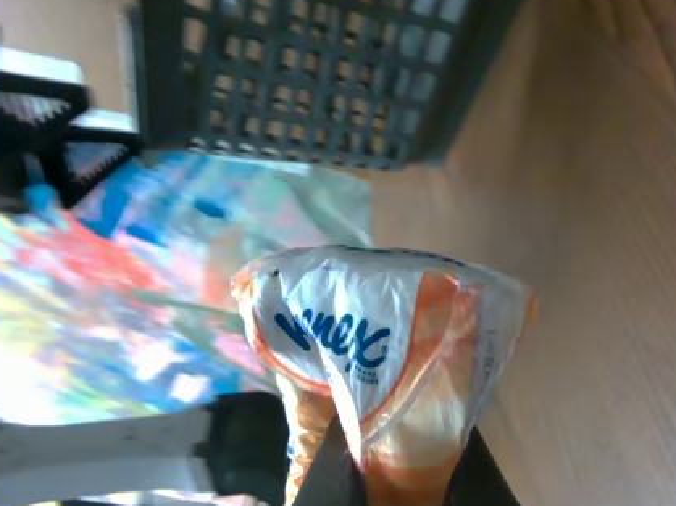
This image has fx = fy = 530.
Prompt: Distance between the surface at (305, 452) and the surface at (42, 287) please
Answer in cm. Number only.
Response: 126

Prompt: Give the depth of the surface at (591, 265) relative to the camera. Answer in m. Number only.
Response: 0.25

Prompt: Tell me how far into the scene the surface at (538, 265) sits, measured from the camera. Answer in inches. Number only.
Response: 12

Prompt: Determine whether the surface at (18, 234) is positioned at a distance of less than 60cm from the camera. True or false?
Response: False.

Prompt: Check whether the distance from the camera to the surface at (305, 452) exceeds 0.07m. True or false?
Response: True.

